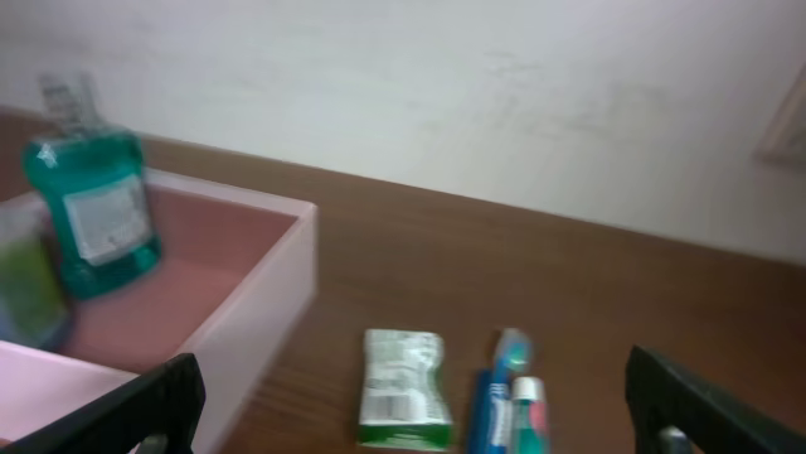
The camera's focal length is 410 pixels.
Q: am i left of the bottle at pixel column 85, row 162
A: no
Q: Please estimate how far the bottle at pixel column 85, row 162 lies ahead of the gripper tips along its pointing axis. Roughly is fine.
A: around 21 cm
